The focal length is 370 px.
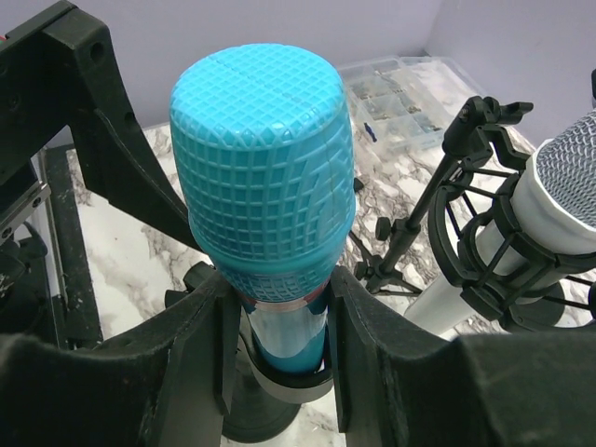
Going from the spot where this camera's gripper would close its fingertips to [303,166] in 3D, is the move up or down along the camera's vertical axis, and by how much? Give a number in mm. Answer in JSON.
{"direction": "up", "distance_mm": 31}

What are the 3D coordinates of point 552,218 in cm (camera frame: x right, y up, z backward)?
(9.6, 0.3, -13.8)

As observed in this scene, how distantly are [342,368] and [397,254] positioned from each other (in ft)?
0.889

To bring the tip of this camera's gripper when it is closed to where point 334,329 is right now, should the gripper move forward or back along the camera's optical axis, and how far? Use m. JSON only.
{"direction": "back", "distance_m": 0.037}

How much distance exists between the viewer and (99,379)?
0.147ft

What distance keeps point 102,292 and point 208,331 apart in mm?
405

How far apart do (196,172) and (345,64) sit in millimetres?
647

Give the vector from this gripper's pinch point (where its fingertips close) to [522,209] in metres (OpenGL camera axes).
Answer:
(0.099, 0.026, -0.003)

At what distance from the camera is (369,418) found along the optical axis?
6.3cm

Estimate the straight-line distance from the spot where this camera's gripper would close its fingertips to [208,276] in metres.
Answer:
0.071

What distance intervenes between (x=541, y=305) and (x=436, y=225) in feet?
1.232

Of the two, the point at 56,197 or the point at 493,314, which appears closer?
the point at 493,314

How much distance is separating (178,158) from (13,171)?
0.112 metres

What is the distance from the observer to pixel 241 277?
9.5 cm

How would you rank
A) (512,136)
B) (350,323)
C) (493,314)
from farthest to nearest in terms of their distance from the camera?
1. (512,136)
2. (493,314)
3. (350,323)

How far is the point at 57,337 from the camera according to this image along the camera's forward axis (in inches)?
15.41

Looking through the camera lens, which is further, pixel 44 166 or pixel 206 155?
pixel 44 166

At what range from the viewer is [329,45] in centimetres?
65.5

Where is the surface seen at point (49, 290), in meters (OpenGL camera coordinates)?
(-0.291, -0.075, -0.419)

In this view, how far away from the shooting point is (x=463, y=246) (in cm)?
18.8

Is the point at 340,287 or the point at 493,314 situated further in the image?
the point at 493,314

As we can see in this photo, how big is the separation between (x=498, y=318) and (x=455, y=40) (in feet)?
2.370

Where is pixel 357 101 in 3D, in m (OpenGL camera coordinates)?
(0.093, 0.202, -0.597)

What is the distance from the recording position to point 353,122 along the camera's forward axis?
0.618 meters

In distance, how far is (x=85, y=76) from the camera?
137 millimetres

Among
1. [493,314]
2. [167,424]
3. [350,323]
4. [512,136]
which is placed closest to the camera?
[167,424]

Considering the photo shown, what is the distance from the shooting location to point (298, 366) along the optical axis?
15.9 cm
